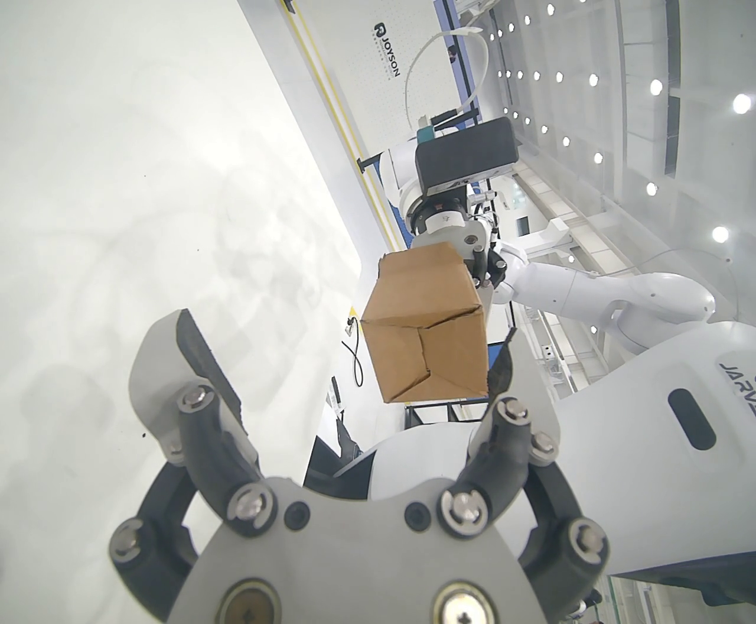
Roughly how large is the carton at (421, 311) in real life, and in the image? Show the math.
Real size ≈ 14.0 cm
Endpoints: (416, 248), (430, 399)
Apparent size = √((430 − 416)² + (399 − 248)²) = 152 px
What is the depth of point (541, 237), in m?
5.661
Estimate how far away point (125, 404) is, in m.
0.207
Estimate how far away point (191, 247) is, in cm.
29.0
